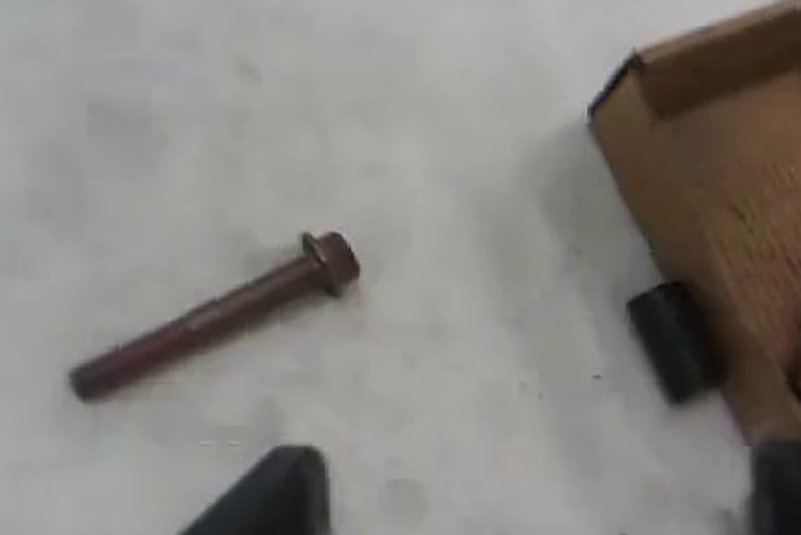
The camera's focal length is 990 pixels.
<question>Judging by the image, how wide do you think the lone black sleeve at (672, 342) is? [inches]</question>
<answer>0.8 in</answer>
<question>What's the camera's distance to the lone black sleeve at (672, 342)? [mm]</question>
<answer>286 mm</answer>
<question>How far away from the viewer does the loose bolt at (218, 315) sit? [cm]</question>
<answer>25.2 cm</answer>
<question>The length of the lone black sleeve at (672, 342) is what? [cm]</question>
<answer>3.4 cm</answer>
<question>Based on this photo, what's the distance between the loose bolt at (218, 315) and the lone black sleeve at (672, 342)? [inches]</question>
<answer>4.9 in</answer>
